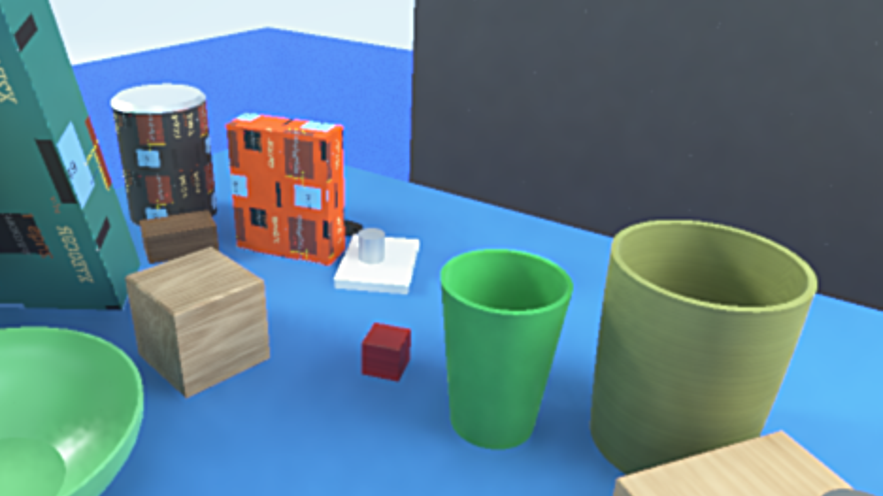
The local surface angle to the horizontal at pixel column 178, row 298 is 0°.
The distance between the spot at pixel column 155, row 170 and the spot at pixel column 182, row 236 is 0.062 metres.
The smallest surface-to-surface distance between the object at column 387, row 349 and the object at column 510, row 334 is 0.035 metres.
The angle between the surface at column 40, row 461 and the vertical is 90°.
